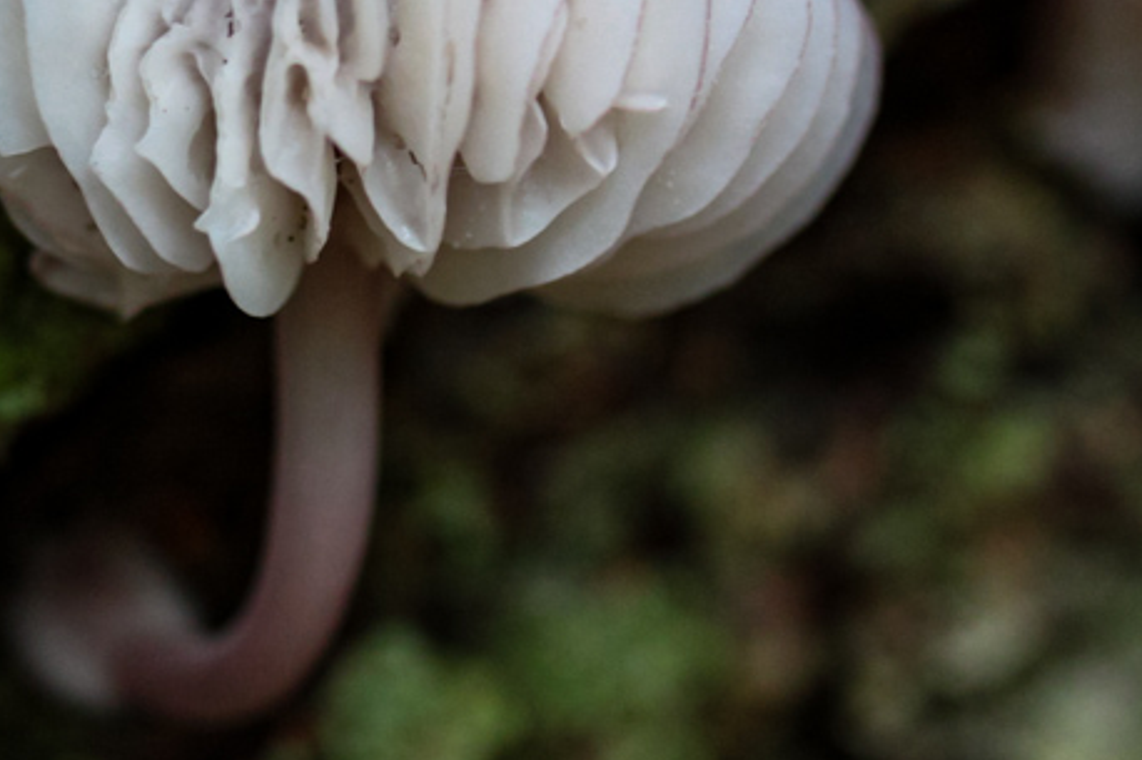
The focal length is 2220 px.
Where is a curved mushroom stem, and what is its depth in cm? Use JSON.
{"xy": [305, 541], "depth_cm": 5.0}
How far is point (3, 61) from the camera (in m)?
0.043
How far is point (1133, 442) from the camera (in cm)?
7.3
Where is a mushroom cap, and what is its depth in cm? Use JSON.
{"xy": [370, 78], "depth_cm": 4.1}
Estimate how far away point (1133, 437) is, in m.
0.073
